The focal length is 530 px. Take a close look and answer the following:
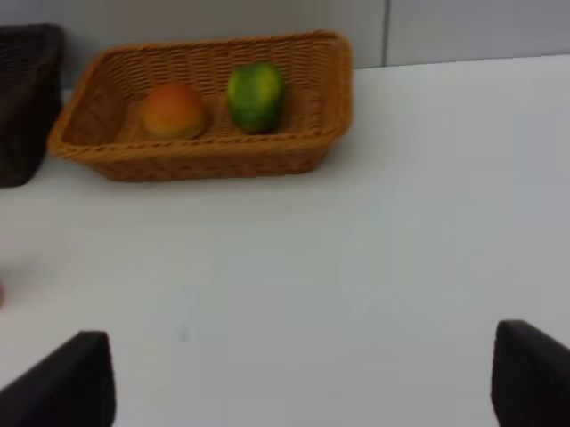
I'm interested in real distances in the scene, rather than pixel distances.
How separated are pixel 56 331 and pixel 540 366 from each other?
43.1cm

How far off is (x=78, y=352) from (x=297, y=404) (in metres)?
0.304

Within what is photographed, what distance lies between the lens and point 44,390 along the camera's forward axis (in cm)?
9.2

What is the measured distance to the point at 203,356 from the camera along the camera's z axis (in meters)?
0.420

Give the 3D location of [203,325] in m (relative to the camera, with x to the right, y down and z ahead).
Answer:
(-0.066, 0.088, 0.440)

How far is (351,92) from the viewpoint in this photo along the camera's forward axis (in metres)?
0.529

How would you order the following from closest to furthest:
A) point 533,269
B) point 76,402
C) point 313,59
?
1. point 76,402
2. point 533,269
3. point 313,59

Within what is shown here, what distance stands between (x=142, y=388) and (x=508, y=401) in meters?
0.345

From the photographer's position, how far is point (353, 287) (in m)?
0.449

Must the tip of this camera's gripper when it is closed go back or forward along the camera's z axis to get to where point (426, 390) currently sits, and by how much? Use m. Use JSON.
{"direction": "forward", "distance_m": 0.261}

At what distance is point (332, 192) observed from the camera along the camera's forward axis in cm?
53.2

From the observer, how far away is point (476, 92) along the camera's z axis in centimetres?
61.8

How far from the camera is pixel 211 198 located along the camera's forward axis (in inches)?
21.47

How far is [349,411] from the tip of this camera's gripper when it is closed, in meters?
0.281

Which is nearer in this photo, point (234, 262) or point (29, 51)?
point (234, 262)

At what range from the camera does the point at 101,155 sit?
49.7 cm

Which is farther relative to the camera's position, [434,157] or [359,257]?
[434,157]

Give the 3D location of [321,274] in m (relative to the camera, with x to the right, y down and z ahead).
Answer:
(0.032, 0.049, 0.462)

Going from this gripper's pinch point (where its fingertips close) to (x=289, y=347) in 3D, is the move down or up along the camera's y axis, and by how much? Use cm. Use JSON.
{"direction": "down", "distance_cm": 7.0}

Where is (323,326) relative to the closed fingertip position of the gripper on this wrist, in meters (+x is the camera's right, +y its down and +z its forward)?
(0.027, 0.056, 0.306)

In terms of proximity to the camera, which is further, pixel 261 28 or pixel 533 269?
pixel 261 28

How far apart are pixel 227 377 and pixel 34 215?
0.288 m

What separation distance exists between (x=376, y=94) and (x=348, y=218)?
0.672 feet

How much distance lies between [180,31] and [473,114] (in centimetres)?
35.5

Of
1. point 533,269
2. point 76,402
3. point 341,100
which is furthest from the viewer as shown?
point 341,100

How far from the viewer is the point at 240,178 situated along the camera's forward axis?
1.842 feet

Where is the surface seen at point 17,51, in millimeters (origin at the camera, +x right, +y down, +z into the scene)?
(-317, -198, 645)
